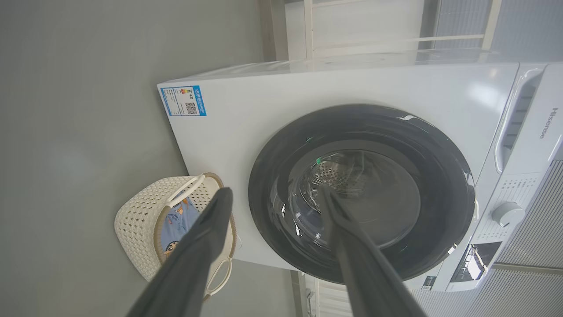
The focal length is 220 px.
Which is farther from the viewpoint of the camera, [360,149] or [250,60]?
[250,60]

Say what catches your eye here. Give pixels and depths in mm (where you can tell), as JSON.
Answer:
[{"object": "round dial", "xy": [508, 214], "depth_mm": 400}, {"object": "brand Hisense", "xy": [548, 123]}]

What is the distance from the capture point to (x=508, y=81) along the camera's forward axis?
315 millimetres

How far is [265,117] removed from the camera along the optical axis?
0.451 m

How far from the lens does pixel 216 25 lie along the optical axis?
0.728 m

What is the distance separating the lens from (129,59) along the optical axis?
0.442 m

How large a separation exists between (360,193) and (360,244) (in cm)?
49.1

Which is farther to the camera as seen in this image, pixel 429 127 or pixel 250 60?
pixel 250 60

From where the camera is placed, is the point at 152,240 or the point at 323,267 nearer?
the point at 152,240

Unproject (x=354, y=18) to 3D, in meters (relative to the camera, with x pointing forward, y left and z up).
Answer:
(1.021, -0.355, 0.641)

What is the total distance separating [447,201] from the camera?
40.0 centimetres

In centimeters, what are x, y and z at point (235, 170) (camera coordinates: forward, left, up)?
(54.0, 11.1, -4.2)

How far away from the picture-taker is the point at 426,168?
1.299 ft

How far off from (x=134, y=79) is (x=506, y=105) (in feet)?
2.258

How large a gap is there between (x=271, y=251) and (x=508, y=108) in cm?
62.5

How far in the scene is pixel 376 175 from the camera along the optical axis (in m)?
0.492

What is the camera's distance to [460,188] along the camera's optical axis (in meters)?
0.375

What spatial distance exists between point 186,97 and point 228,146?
0.473 ft
